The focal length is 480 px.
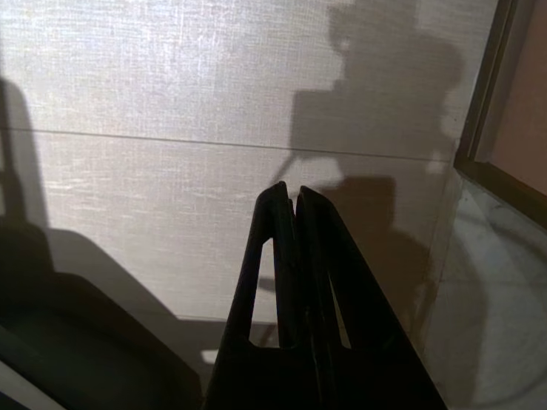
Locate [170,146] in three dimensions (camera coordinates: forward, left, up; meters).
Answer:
(0.459, 0.099, 0.056)

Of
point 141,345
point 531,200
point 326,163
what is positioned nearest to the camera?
point 531,200

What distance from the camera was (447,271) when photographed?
50.9cm

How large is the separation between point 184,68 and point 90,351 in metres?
0.293

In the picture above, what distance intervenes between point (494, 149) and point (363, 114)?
0.118 meters

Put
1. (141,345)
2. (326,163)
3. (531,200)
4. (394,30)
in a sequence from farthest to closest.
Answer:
(141,345), (326,163), (394,30), (531,200)

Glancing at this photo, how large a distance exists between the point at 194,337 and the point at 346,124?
28.6cm

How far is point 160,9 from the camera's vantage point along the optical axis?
41.7cm

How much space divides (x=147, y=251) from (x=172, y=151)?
0.371 ft

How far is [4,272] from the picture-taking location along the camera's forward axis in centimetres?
50.4

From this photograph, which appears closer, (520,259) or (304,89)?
(304,89)

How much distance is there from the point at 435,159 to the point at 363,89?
0.099 m

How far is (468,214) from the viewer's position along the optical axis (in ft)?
1.599

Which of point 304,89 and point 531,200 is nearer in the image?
point 531,200

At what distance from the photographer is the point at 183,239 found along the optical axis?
0.493 metres

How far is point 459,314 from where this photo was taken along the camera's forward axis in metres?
0.529

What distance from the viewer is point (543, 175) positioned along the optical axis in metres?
0.350

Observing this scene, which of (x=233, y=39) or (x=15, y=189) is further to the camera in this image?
(x=15, y=189)

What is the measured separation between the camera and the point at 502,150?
0.408 meters

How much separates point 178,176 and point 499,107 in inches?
11.57

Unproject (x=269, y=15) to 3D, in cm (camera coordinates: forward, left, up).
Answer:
(42.0, 0.4, 16.5)

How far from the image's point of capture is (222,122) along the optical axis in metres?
0.452

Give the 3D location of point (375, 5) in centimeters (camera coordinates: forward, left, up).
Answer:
(41.9, -8.8, 17.2)
